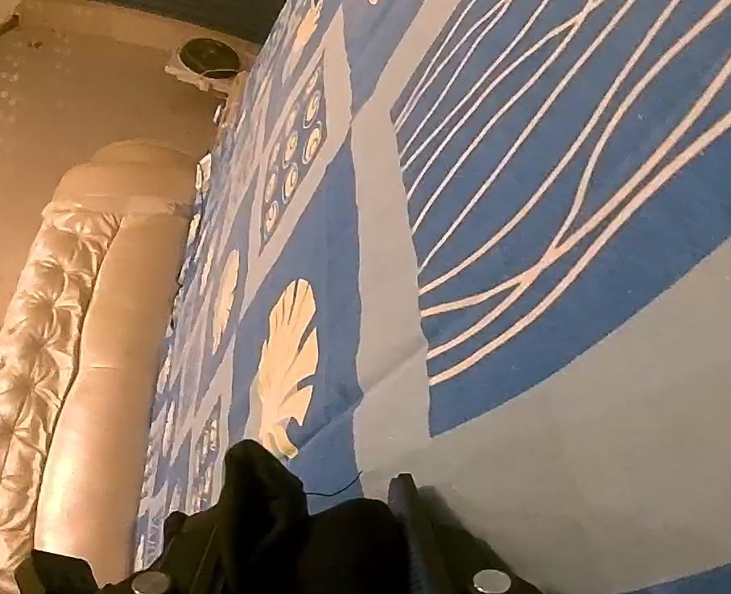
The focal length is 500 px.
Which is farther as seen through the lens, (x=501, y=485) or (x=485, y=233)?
(x=485, y=233)

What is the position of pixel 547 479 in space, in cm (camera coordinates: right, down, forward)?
(3.6, 3.4, 8.8)

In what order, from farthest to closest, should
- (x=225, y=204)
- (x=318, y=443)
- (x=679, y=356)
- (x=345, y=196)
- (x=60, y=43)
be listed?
(x=60, y=43) → (x=225, y=204) → (x=345, y=196) → (x=318, y=443) → (x=679, y=356)

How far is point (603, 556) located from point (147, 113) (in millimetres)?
2596

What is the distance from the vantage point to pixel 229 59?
237.6 centimetres

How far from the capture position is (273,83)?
2.227 ft

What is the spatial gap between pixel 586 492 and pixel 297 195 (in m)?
0.316

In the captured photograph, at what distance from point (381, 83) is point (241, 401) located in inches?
9.22

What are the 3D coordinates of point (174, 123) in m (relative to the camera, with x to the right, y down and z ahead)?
(-0.914, -0.881, 2.219)

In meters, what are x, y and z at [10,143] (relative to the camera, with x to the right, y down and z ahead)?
(-1.617, -0.788, 1.813)

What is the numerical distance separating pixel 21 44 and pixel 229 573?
3380 millimetres

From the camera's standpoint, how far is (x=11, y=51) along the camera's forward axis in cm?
215.2

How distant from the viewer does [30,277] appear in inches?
53.17

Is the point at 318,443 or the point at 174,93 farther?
the point at 174,93

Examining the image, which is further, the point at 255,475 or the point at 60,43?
the point at 60,43

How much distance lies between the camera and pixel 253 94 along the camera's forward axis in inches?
41.37

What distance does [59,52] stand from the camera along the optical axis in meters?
2.278

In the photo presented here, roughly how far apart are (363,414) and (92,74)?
2.870 m

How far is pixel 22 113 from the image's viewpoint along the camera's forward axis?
1933 mm

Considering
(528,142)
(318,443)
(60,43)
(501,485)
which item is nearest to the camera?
(501,485)

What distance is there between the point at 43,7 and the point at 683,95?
350.2 centimetres

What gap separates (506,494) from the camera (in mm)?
96

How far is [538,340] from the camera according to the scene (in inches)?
4.00
